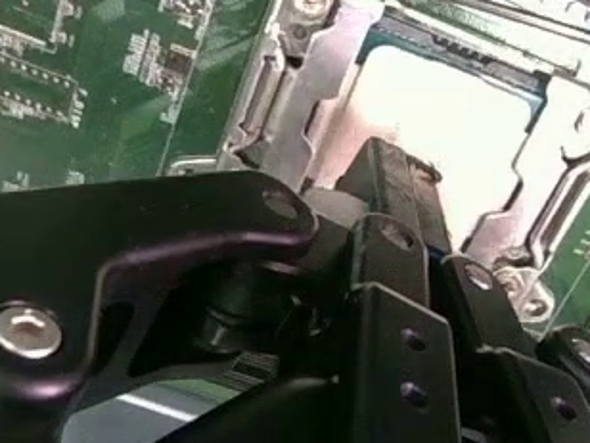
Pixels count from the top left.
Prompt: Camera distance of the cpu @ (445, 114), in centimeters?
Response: 16.7 centimeters, roughly.

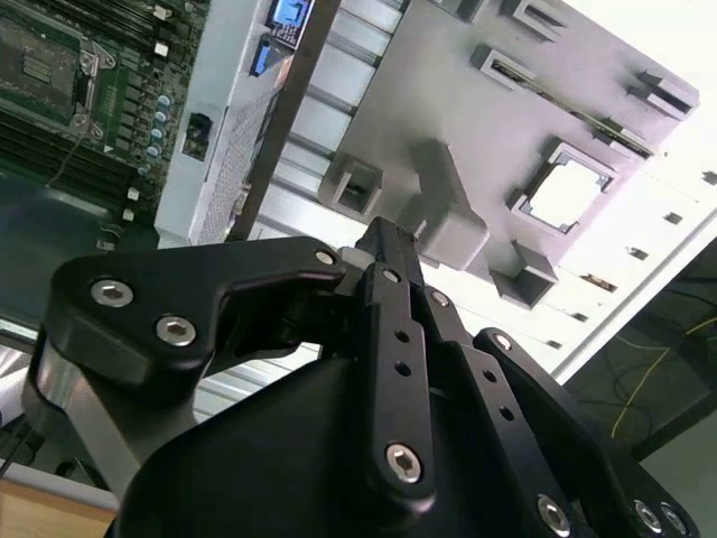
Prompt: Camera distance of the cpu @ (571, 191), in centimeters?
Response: 34.3 centimeters, roughly.

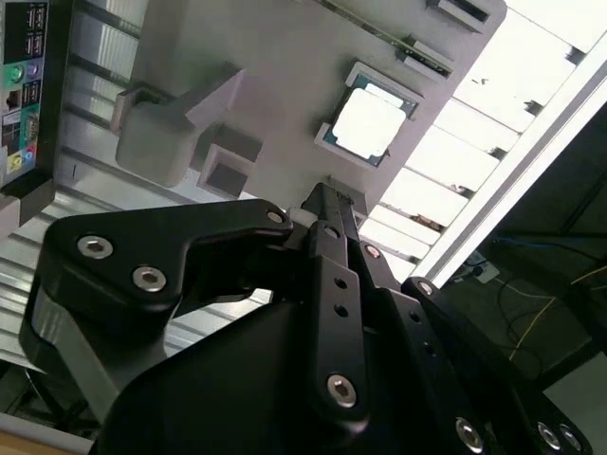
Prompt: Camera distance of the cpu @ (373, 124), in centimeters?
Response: 27.1 centimeters, roughly.

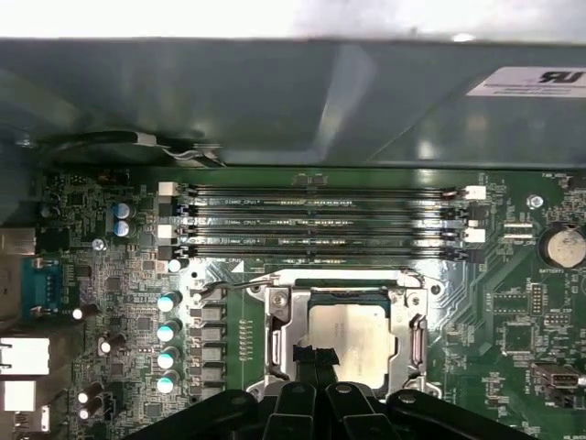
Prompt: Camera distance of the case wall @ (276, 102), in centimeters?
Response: 10.4 centimeters, roughly.

